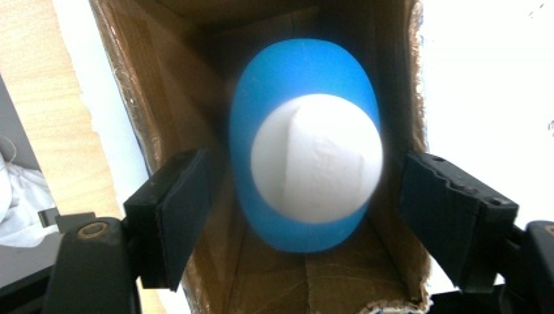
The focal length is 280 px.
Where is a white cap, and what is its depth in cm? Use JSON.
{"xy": [316, 155], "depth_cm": 6.8}
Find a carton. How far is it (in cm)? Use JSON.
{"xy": [182, 43], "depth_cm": 15.4}
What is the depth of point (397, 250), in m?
0.13
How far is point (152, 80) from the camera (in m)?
0.11
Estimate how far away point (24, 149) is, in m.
1.03
